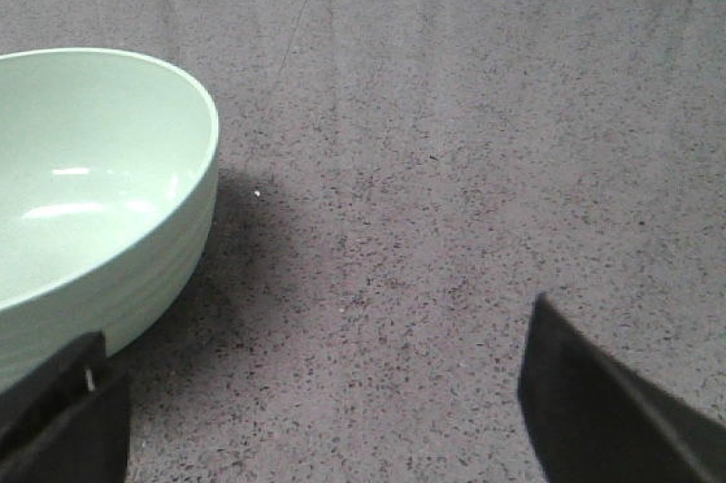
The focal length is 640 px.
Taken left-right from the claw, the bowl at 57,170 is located fifteen centimetres left.
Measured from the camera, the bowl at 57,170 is thirty-eight centimetres away.
